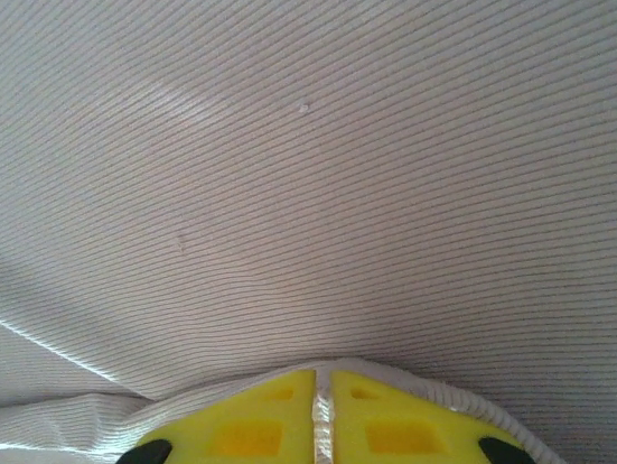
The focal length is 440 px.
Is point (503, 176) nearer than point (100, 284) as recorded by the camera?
Yes

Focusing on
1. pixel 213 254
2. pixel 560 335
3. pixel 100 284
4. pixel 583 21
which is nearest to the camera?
pixel 583 21

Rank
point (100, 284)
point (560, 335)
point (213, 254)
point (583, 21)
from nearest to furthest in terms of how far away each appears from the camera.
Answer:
point (583, 21) → point (560, 335) → point (213, 254) → point (100, 284)

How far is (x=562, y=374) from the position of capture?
89 mm

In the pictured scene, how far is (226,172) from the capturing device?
0.10 meters

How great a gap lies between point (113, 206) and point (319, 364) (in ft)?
0.23

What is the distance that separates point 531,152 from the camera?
7.3cm

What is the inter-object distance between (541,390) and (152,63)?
110mm

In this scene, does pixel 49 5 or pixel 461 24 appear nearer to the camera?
pixel 461 24

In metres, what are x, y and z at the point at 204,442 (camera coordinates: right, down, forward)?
(-0.015, 0.031, 0.065)

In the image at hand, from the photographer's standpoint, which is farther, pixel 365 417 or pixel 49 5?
pixel 49 5

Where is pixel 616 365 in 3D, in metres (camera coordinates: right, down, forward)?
(0.059, 0.026, 0.083)

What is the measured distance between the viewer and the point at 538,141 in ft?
0.24

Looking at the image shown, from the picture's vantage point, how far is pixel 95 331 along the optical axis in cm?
14.6

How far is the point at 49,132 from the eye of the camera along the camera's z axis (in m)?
0.12

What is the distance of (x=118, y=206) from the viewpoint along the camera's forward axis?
0.12 m

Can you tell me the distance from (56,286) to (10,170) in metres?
0.04

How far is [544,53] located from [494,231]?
0.104ft

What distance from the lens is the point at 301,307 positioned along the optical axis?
0.11 m

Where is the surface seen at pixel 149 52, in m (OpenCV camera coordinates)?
(-0.034, -0.039, 0.095)

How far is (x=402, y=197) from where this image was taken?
0.09 m

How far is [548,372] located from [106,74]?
11.8 cm

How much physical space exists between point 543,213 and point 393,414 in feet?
0.14
